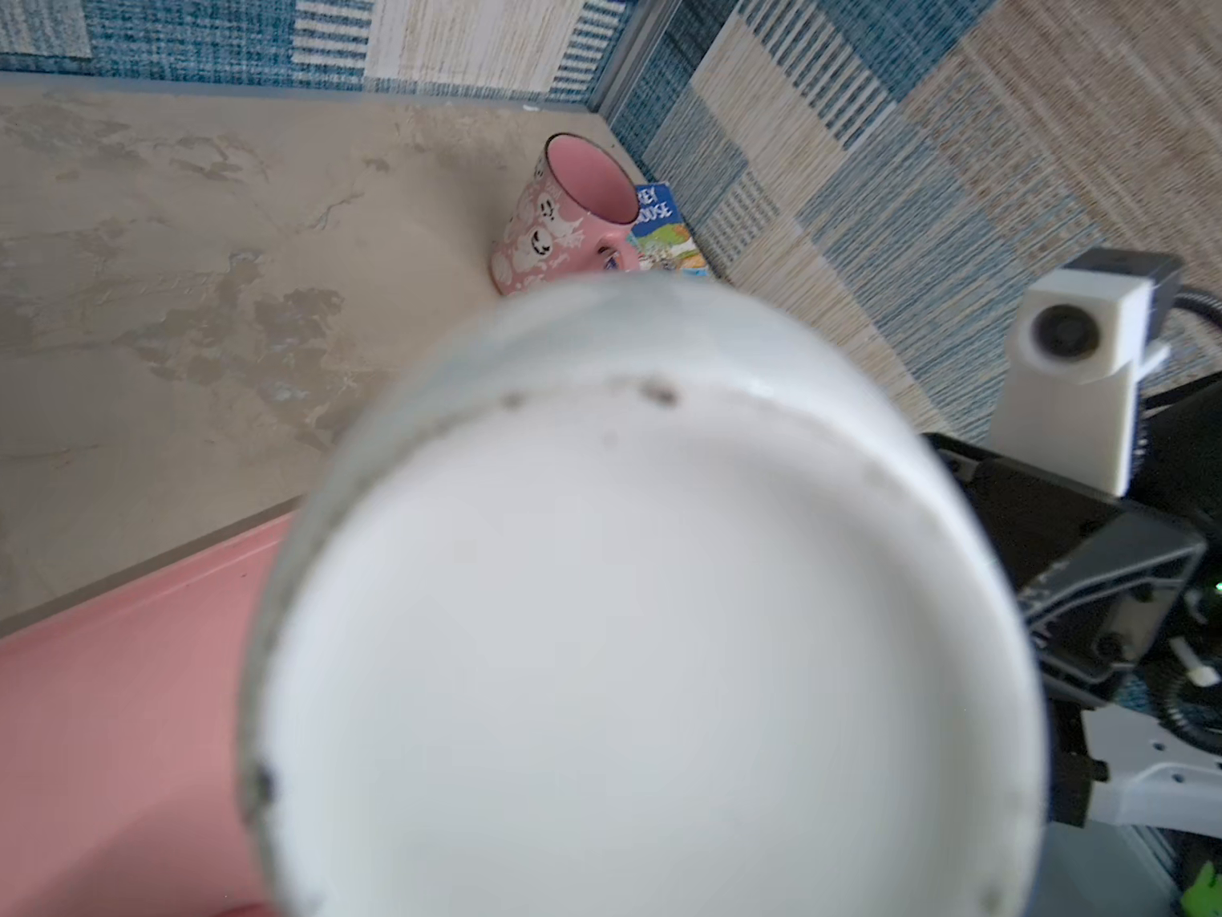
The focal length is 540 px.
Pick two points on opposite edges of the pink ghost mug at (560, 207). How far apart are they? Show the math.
True span ≈ 10.3 cm
Opposite edges: (512, 217), (635, 194)
Span in pixels = √((635 − 512)² + (217 − 194)²) = 125 px
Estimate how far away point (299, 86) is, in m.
0.491
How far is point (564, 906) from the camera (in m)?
0.058
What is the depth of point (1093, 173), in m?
0.491
